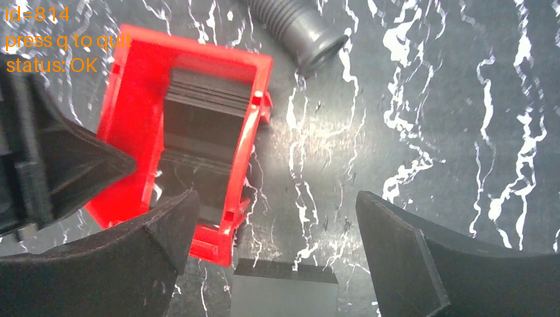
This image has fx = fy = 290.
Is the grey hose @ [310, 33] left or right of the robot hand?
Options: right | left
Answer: right
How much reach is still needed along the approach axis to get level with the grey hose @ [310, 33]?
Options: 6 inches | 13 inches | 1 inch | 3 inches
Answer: 6 inches
